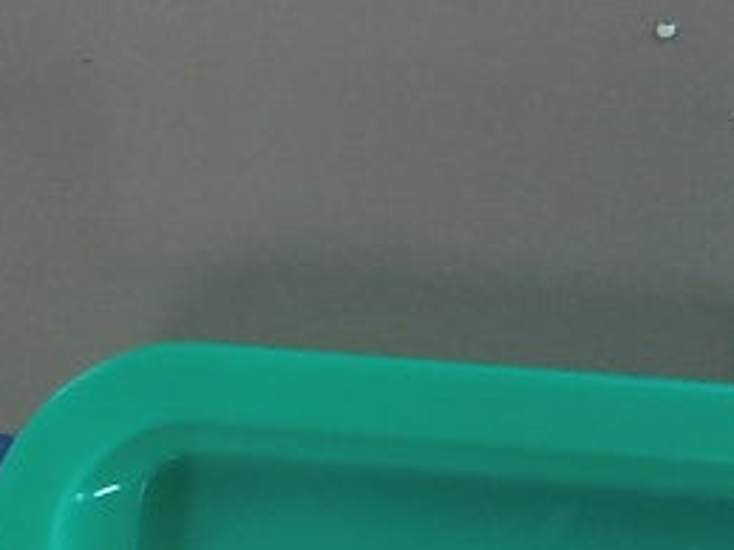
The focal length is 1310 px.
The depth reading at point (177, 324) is 10.5 inches.
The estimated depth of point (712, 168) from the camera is 10.8 inches.
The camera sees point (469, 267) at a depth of 10.6 inches.
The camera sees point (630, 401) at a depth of 9.4 inches.
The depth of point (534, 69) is 10.6 inches.
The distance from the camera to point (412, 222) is 10.6 inches.
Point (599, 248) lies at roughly 10.7 inches from the camera.
